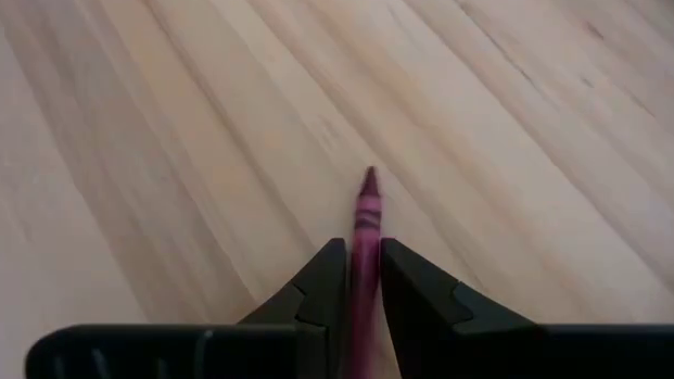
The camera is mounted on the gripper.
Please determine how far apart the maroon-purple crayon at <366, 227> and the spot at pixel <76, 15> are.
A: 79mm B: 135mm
B
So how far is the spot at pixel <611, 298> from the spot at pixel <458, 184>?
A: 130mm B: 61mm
B
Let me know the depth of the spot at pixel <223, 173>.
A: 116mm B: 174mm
A
